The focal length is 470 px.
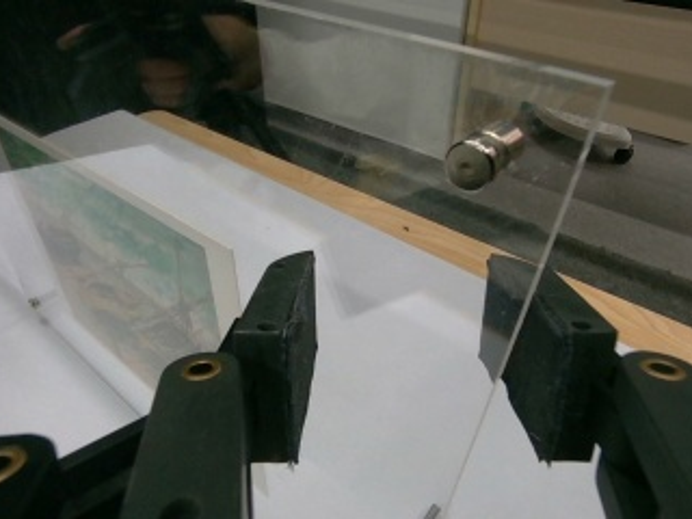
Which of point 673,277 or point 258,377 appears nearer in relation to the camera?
point 258,377

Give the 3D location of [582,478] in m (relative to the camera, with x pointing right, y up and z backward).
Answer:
(0.129, -0.120, -0.250)

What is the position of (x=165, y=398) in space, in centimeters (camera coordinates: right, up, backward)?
(-2.4, -1.8, -6.3)

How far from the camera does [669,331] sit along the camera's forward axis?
34.2cm

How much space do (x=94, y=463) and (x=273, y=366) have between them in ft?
0.09

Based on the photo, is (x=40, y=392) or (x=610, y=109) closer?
(x=40, y=392)

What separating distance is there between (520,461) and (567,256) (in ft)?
3.70

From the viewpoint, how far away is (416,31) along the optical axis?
1.36 meters

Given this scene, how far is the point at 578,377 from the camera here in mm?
72

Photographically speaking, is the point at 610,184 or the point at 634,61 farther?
the point at 610,184

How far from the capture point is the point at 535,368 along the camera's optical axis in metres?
0.08

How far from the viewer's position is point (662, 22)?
3.214ft

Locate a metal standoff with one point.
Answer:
(474, 156)

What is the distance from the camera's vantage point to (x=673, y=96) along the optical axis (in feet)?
3.42

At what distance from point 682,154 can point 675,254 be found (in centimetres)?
59.8

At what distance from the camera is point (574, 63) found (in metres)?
1.14

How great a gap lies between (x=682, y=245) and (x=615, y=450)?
59.26 inches

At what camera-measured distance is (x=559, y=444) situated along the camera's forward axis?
0.08 m
